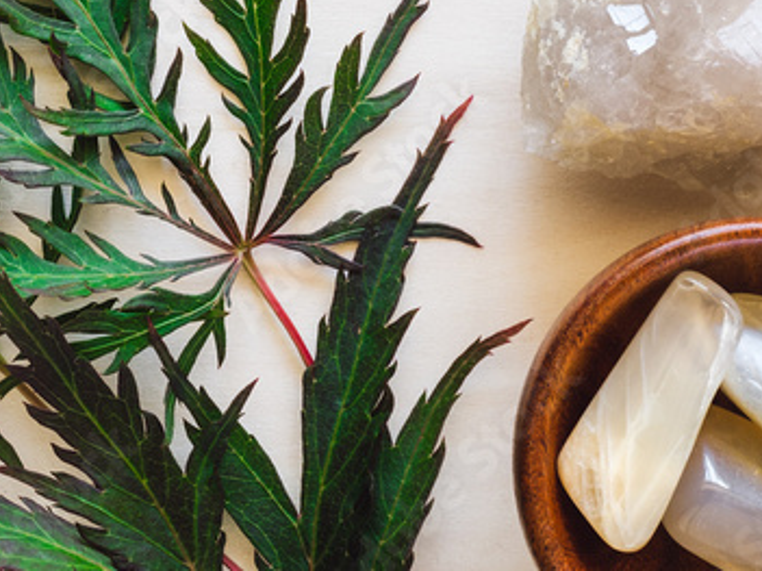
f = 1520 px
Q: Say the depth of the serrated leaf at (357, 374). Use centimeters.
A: 16.0
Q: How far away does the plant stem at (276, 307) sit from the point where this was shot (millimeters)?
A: 169
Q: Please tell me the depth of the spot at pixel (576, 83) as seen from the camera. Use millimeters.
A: 155
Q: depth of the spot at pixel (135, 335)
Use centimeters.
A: 16.3
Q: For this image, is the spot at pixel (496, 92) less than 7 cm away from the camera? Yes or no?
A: no
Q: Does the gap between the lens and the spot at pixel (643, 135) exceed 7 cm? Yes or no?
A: yes
